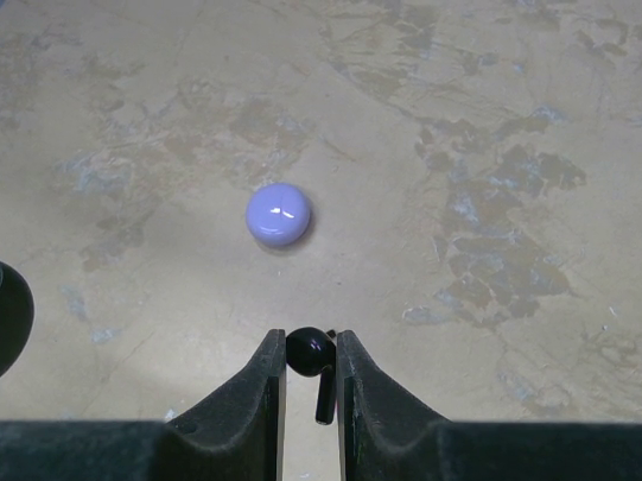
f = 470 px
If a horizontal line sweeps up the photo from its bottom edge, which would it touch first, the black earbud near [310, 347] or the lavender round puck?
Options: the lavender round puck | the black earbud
the black earbud
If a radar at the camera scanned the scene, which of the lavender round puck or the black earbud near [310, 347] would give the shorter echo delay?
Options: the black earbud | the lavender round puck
the black earbud
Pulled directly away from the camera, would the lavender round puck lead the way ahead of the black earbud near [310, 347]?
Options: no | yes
yes
